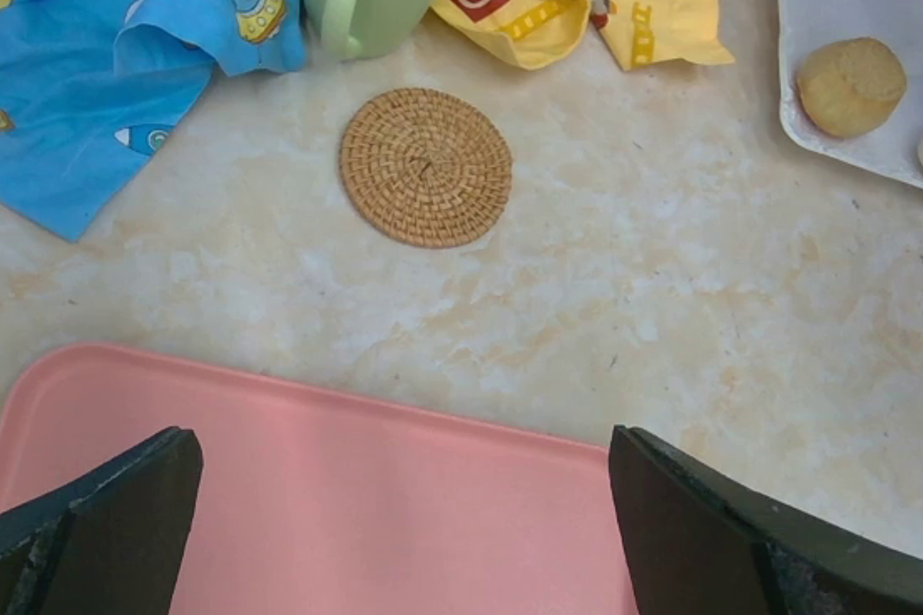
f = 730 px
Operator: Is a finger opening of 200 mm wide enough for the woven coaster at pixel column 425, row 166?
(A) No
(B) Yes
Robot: B
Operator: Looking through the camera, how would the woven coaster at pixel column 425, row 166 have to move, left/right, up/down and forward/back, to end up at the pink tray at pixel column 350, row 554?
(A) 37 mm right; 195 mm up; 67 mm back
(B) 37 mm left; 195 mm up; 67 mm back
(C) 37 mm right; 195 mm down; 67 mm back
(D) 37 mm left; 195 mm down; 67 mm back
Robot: D
